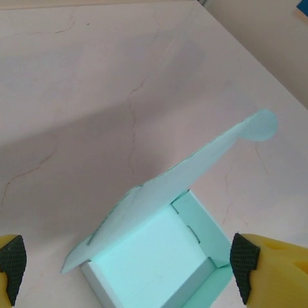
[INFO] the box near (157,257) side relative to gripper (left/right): right
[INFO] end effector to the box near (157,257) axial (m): 0.15
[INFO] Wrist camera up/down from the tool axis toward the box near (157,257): down
